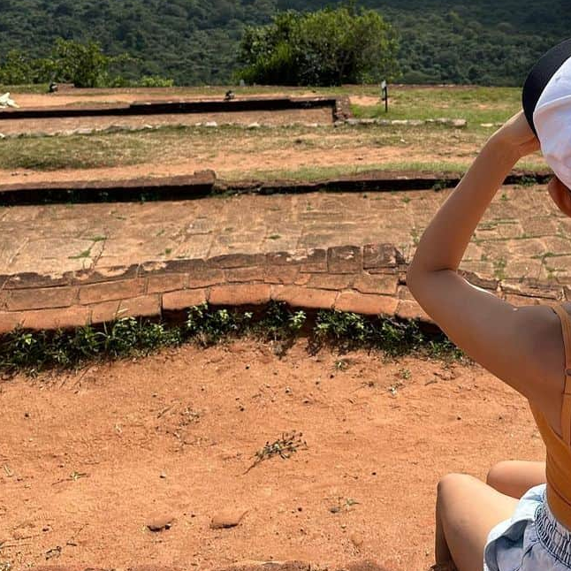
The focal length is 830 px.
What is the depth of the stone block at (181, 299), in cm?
465.6
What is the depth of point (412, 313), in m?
4.490
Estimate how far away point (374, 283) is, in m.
4.805
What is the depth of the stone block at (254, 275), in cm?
494.9
